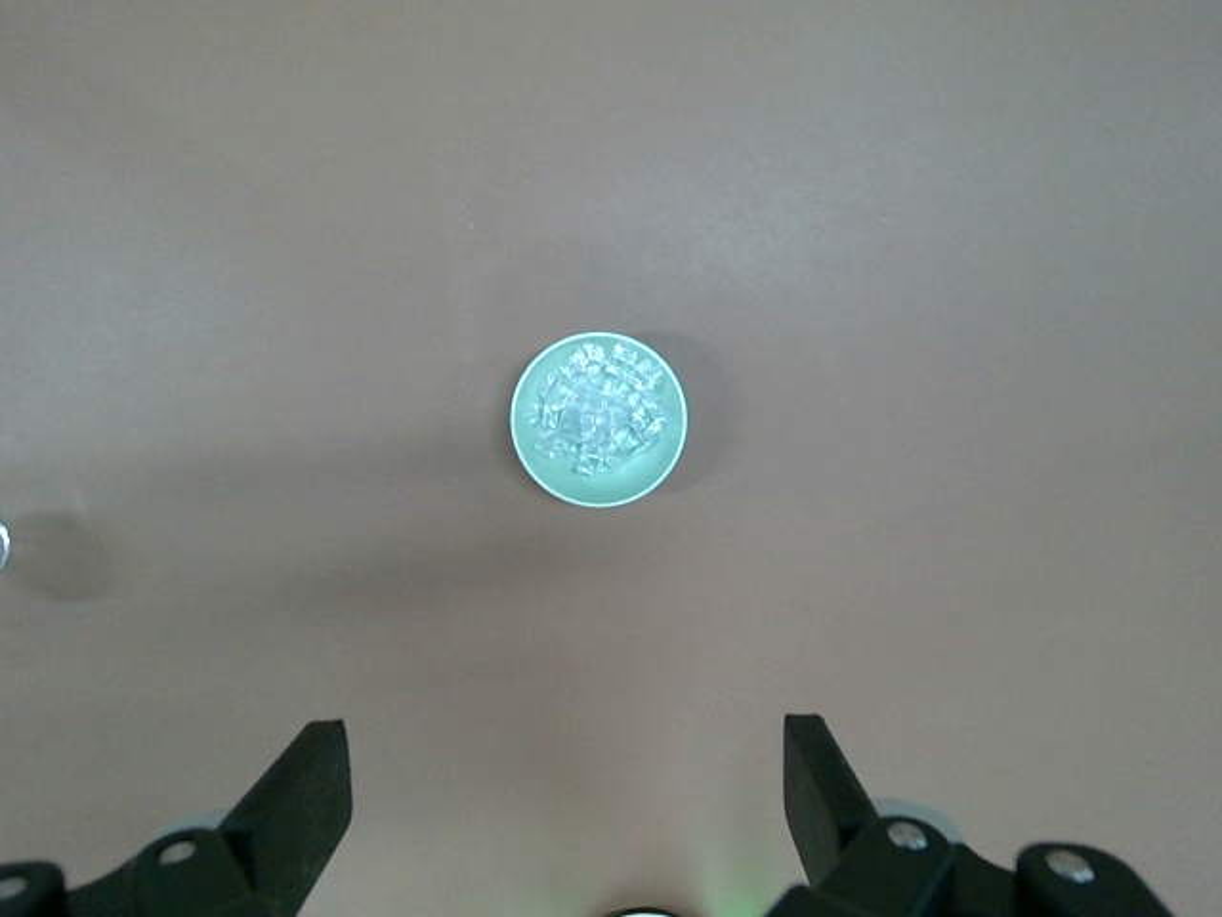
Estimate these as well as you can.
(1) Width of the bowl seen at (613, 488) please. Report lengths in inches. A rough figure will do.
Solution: 5 in
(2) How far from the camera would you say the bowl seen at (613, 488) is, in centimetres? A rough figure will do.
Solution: 59 cm
